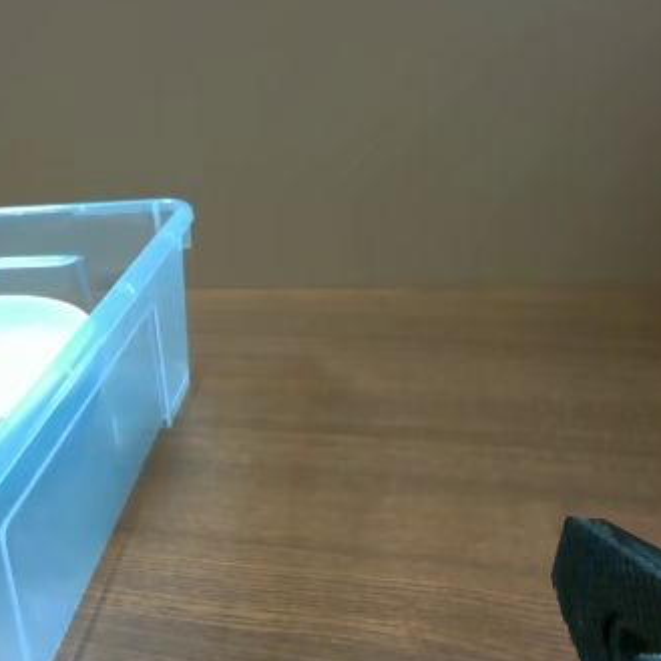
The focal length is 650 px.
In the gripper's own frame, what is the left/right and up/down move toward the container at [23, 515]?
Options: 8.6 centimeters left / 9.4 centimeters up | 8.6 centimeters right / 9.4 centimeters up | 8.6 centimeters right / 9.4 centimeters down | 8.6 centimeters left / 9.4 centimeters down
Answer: 8.6 centimeters left / 9.4 centimeters down
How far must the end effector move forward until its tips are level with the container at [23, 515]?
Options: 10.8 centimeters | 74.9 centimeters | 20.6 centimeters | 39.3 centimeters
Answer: 10.8 centimeters
